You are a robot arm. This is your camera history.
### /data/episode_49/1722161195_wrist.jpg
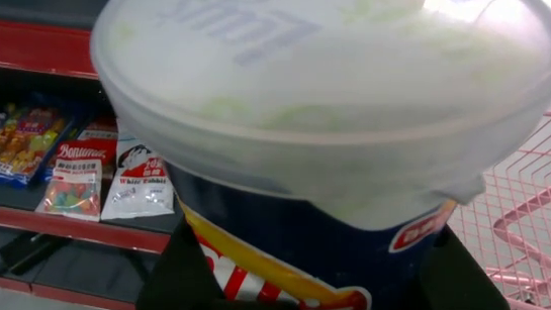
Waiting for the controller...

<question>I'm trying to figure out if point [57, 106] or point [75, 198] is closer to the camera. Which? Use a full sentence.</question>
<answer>Out of point [57, 106] and point [75, 198], closest to the camera is point [75, 198].</answer>
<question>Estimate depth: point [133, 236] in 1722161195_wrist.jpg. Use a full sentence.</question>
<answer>The camera sees point [133, 236] in 1722161195_wrist.jpg at a depth of 612 mm.</answer>
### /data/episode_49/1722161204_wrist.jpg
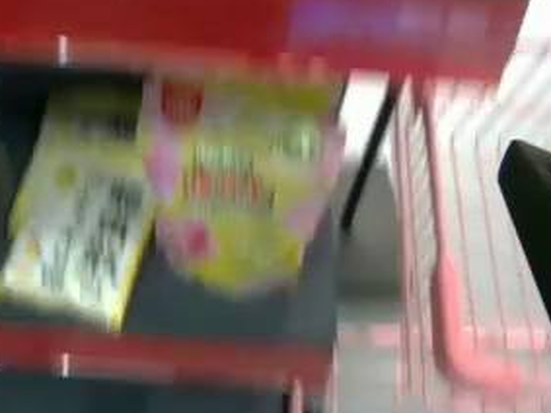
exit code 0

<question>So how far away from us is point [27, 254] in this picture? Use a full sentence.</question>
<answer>The estimated depth of point [27, 254] from the camera is 588 mm.</answer>
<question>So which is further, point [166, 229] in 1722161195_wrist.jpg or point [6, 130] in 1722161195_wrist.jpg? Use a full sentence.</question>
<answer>Comparing point [166, 229] in 1722161195_wrist.jpg with point [6, 130] in 1722161195_wrist.jpg, the object at greater depth is point [6, 130] in 1722161195_wrist.jpg.</answer>
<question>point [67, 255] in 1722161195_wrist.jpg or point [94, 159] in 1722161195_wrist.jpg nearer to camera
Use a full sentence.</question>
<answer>Between point [67, 255] in 1722161195_wrist.jpg and point [94, 159] in 1722161195_wrist.jpg, the one more in the foreground is point [94, 159] in 1722161195_wrist.jpg.</answer>
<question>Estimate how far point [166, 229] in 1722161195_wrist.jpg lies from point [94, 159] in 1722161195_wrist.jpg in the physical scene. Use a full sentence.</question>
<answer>The Euclidean distance from point [94, 159] in 1722161195_wrist.jpg to point [166, 229] in 1722161195_wrist.jpg measures 202 mm.</answer>
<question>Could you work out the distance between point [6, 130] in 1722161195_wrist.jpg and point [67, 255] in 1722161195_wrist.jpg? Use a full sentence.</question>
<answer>The straight-line distance between point [6, 130] in 1722161195_wrist.jpg and point [67, 255] in 1722161195_wrist.jpg is 443 mm.</answer>
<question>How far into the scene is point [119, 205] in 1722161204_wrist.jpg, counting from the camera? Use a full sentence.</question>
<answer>The range from the camera to point [119, 205] in 1722161204_wrist.jpg is 630 mm.</answer>
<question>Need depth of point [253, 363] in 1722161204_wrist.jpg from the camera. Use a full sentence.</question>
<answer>The depth of point [253, 363] in 1722161204_wrist.jpg is 611 mm.</answer>
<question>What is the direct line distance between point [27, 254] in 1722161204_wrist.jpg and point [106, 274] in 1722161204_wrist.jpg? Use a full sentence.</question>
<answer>Taking depth into account, point [27, 254] in 1722161204_wrist.jpg and point [106, 274] in 1722161204_wrist.jpg are 77 mm apart.</answer>
